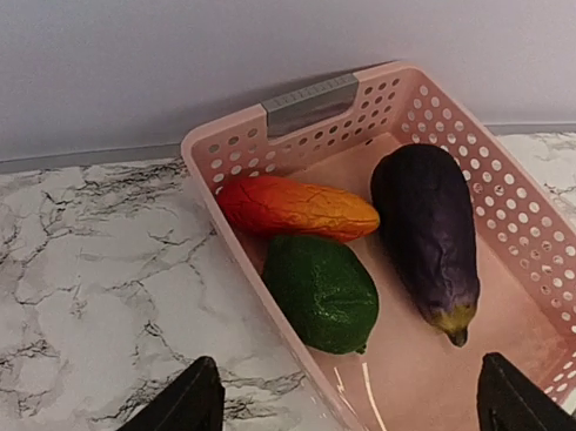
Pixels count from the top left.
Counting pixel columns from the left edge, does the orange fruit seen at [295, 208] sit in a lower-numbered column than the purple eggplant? yes
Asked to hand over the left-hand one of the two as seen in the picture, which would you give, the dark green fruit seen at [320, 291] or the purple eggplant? the dark green fruit
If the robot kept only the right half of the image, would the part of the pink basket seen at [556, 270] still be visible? yes
